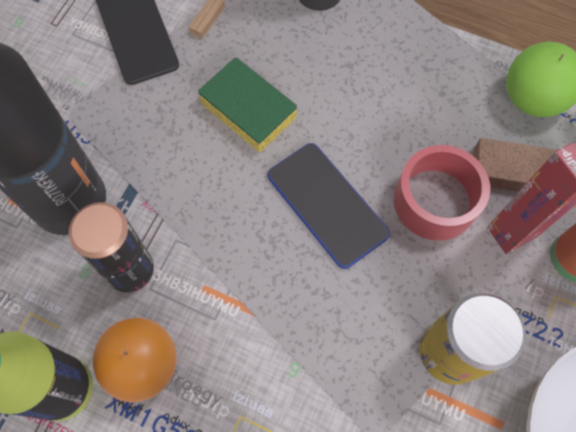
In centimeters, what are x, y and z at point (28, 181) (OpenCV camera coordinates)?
(-23.5, -3.1, 56.0)

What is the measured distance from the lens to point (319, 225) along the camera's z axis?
0.688m

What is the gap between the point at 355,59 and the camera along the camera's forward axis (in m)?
0.775

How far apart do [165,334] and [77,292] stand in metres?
0.130

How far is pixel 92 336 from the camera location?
0.653 m

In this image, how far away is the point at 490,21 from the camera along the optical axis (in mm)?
1950

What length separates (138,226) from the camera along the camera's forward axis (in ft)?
2.286

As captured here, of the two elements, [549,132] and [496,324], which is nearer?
[496,324]

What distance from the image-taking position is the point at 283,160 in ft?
2.349

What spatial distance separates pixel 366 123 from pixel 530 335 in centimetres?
29.3

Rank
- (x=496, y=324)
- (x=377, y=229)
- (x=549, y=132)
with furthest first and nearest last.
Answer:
(x=549, y=132) → (x=377, y=229) → (x=496, y=324)

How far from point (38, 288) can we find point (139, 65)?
29.1 centimetres

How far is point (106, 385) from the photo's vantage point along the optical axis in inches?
22.78

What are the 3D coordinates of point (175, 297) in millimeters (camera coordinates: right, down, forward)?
(-120, 87, 668)

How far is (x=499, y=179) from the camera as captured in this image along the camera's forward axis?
69.3cm

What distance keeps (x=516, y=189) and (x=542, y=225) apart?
0.099 m
